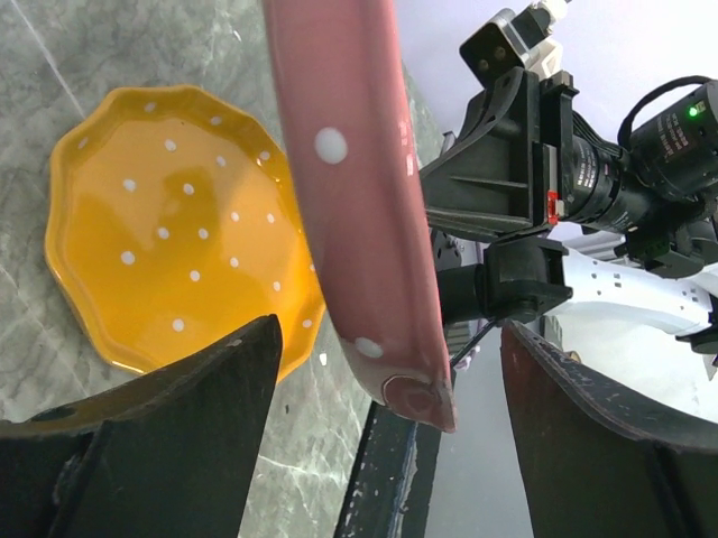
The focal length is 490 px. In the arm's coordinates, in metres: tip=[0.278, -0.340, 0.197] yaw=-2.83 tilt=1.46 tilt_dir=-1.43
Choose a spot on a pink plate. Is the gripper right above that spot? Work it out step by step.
Pink plate: at (332, 38)
Spot straight below the gripper: (89, 396)
Error right in the picture ≈ -0.077 m (measured in the arm's xy plane; from this camera angle, the point appears right of the landing spot)
Error up in the picture ≈ 0.018 m
Picture right, in the arm's axes = (cos(yaw), sin(yaw)) = (cos(-2.83), sin(-2.83)) = (-0.952, -0.307)
Picture up, in the arm's axes = (-sin(yaw), cos(yaw)) = (0.307, -0.952)
Move = error right × picture right + error up × picture up = -0.077 × (-0.952, -0.307) + 0.018 × (0.307, -0.952) = (0.079, 0.007) m
New position = tip + move = (0.278, -0.340) + (0.079, 0.007) = (0.357, -0.333) m
Length of the move = √(0.079² + 0.007²) = 0.079 m
Lined up (within 0.02 m)? 0.079 ≥ 0.02, so no
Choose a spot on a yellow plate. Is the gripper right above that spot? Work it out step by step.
Yellow plate: at (177, 249)
Spot straight below the gripper: (89, 396)
Error right in the picture ≈ 0.017 m
Error up in the picture ≈ 0.089 m
Picture right, in the arm's axes = (cos(yaw), sin(yaw)) = (cos(-2.83), sin(-2.83)) = (-0.952, -0.307)
Picture up, in the arm's axes = (-sin(yaw), cos(yaw)) = (0.307, -0.952)
Move = error right × picture right + error up × picture up = 0.017 × (-0.952, -0.307) + 0.089 × (0.307, -0.952) = (0.011, -0.090) m
New position = tip + move = (0.278, -0.340) + (0.011, -0.090) = (0.289, -0.430) m
Length of the move = √(0.011² + (-0.090)²) = 0.091 m
Lined up (within 0.02 m)? 0.091 ≥ 0.02, so no
